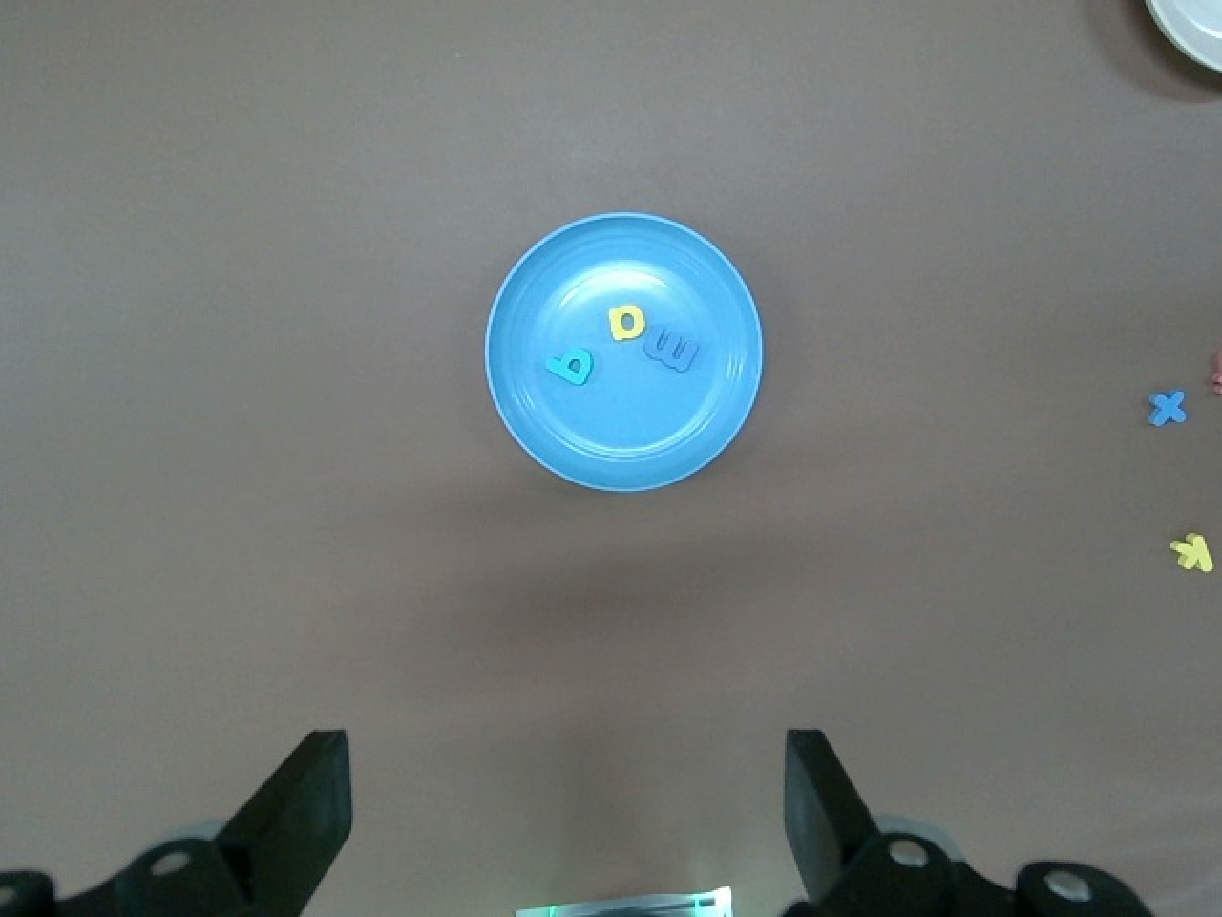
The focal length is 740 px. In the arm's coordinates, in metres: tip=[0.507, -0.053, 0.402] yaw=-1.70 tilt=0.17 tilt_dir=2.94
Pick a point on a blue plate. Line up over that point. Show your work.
Blue plate: at (625, 342)
Spot straight below the gripper: (608, 415)
Gap right in the picture ≈ 0.012 m
Gap up in the picture ≈ 0.053 m
Picture right, in the arm's axes = (cos(yaw), sin(yaw)) = (cos(-1.70), sin(-1.70)) = (-0.129, -0.992)
Picture up, in the arm's axes = (-sin(yaw), cos(yaw)) = (0.992, -0.129)
Move = gap right * picture right + gap up * picture up = 0.012 * (-0.129, -0.992) + 0.053 * (0.992, -0.129) = (0.051, -0.019) m
Target = tip + move = (0.507, -0.053) + (0.051, -0.019) = (0.558, -0.072) m
Distance to move = sqrt(0.051^2 + (-0.019)^2) = 0.054 m
Lined up to begin with (within 0.02 m)? 0.054 >= 0.02, so no
